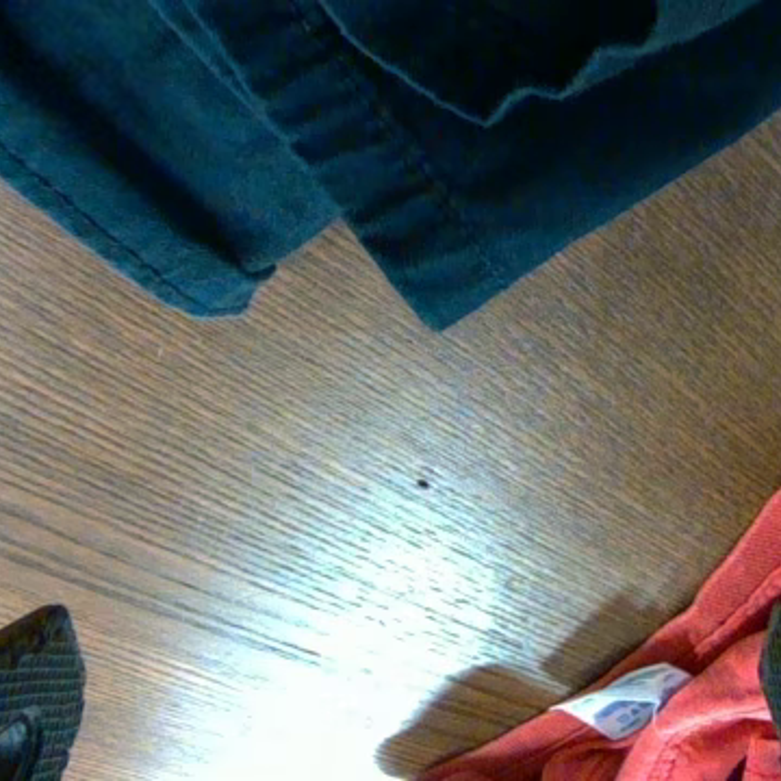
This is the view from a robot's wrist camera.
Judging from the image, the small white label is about 3.3 centimeters long.
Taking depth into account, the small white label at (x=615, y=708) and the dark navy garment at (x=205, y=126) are 18.9 centimeters apart.
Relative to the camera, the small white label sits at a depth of 20.3 centimeters.
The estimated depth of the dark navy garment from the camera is 9.0 centimeters.
